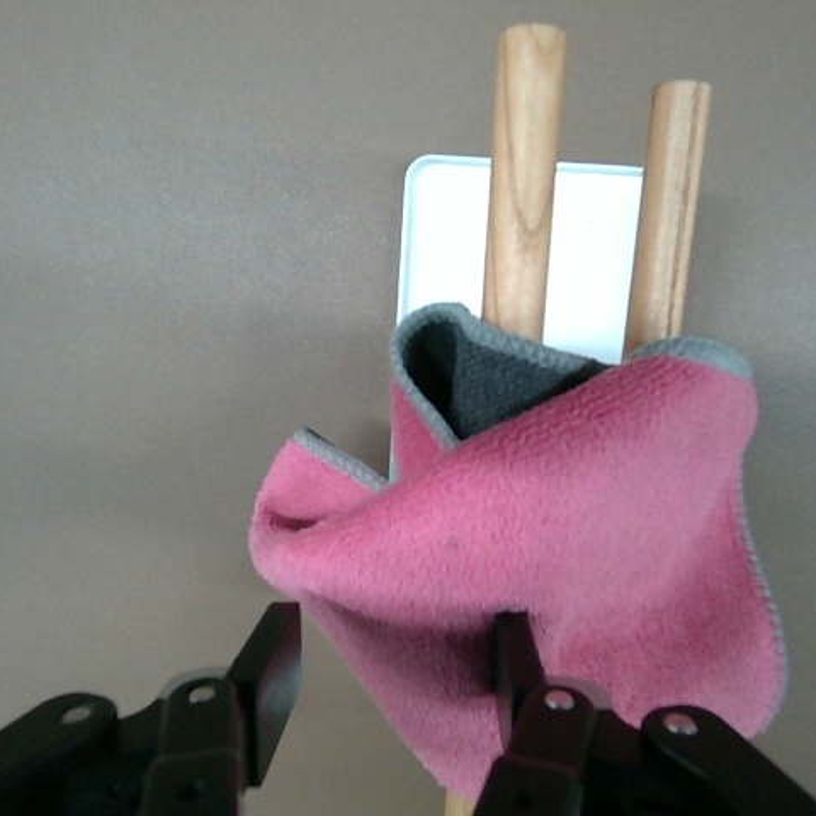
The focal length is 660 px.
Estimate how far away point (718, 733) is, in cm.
10.5
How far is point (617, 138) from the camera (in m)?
0.267
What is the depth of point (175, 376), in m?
0.284
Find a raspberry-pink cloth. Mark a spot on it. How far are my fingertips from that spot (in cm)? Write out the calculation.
Where the fingertips would meet: pixel (394, 664), depth ≈ 16.4 cm
Raspberry-pink cloth: pixel (568, 492), depth ≈ 13.4 cm
Ahead = object depth − fingertip depth = 13.4 − 16.4 = -3.0 cm
Right of the fingertips ≈ 3.7 cm
Down from the fingertips ≈ -4.7 cm
Distance = √(ahead² + right² + down²) = √((-3.0)² + 3.7² + (-4.7)²) = 6.7 cm
